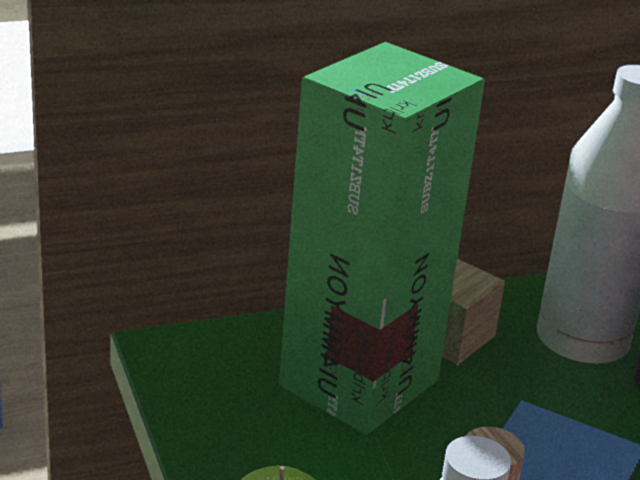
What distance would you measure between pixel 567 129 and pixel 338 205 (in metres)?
0.55

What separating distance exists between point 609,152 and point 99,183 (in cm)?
46.0

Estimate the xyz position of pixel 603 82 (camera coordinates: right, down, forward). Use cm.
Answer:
(26.8, -14.9, 121.5)

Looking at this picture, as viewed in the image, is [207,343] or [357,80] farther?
[207,343]

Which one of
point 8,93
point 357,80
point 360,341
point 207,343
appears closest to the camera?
point 357,80

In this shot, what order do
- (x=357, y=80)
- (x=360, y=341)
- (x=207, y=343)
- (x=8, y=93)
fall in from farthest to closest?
1. (x=8, y=93)
2. (x=207, y=343)
3. (x=360, y=341)
4. (x=357, y=80)

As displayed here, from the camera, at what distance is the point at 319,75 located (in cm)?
72.5

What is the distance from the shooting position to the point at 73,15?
100.3cm

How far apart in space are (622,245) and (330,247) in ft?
0.67

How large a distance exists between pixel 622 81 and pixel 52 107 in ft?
1.53

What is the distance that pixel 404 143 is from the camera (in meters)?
0.69

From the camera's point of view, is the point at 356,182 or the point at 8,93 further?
the point at 8,93

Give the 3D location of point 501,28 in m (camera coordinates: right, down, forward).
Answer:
(0.162, -0.188, 1.145)

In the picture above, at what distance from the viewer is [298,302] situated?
2.599 feet

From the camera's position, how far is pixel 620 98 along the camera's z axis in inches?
31.87

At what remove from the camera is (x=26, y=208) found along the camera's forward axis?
2409mm

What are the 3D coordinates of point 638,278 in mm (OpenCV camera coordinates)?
(212, 26, 854)

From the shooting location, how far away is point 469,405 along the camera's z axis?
831 mm

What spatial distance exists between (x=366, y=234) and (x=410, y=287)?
0.172ft

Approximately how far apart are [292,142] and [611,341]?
373 mm

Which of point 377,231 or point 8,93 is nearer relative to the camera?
point 377,231

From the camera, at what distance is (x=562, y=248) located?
859mm

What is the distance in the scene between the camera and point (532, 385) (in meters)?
0.85
